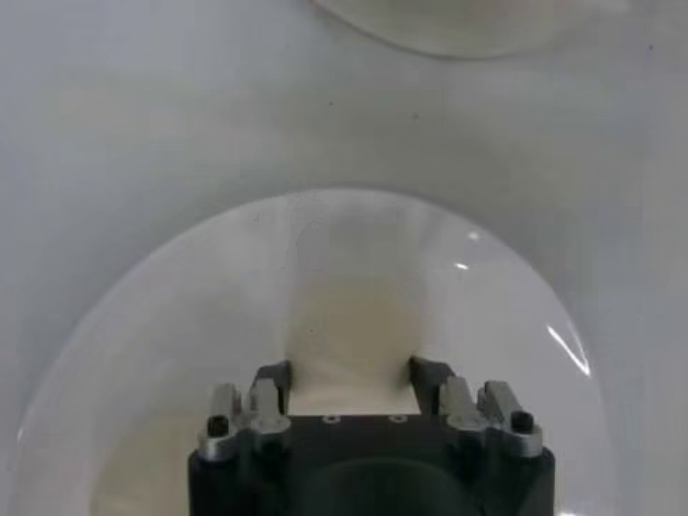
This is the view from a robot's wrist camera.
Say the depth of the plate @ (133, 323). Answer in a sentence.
Looking through the camera, the plate @ (133, 323) is about 8.3 in away.
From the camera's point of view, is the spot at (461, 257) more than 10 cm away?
Yes
